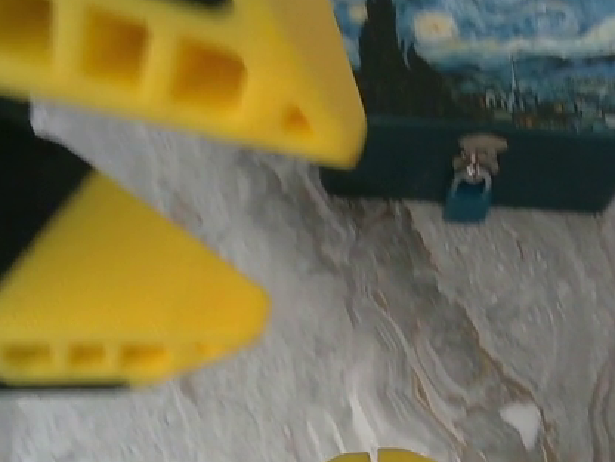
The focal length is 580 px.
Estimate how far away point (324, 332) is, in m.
0.304
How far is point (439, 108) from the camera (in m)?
0.270
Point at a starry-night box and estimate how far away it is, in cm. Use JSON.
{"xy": [506, 61], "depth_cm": 28.2}
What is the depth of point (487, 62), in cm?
28.2
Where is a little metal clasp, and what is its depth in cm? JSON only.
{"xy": [476, 162], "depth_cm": 28.9}
